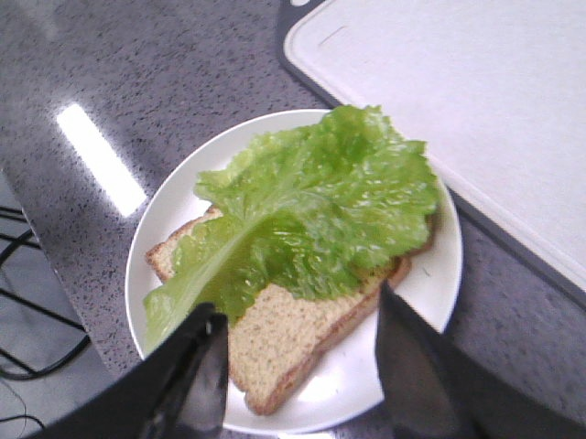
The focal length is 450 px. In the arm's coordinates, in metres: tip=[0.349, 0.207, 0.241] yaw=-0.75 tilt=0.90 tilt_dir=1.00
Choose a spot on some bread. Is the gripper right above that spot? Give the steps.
Bread: pixel (279, 340)
Where the gripper would land: (352, 391)
Error right in the picture: about -0.033 m
Error up in the picture: about 0.024 m
Picture right, in the arm's axes = (cos(yaw), sin(yaw)) = (cos(-0.75), sin(-0.75)) = (0.732, -0.682)
Picture up, in the arm's axes = (-sin(yaw), cos(yaw)) = (0.682, 0.732)
Move = error right * picture right + error up * picture up = -0.033 * (0.732, -0.682) + 0.024 * (0.682, 0.732) = (-0.008, 0.040) m
Goal = tip + move = (0.349, 0.207) + (-0.008, 0.040) = (0.341, 0.247) m
Distance to move = sqrt((-0.008)^2 + 0.040^2) = 0.041 m
Lined up (within 0.02 m)? 0.041 >= 0.02, so no
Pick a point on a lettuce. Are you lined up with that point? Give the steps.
Lettuce: pixel (322, 200)
Where the gripper would land: (352, 391)
Error right in the picture: about -0.004 m
Error up in the picture: about 0.084 m
Picture right, in the arm's axes = (cos(yaw), sin(yaw)) = (cos(-0.75), sin(-0.75)) = (0.732, -0.682)
Picture up, in the arm's axes = (-sin(yaw), cos(yaw)) = (0.682, 0.732)
Move = error right * picture right + error up * picture up = -0.004 * (0.732, -0.682) + 0.084 * (0.682, 0.732) = (0.054, 0.064) m
Goal = tip + move = (0.349, 0.207) + (0.054, 0.064) = (0.403, 0.271) m
Distance to move = sqrt(0.054^2 + 0.064^2) = 0.084 m
Lined up (within 0.02 m)? 0.084 >= 0.02, so no
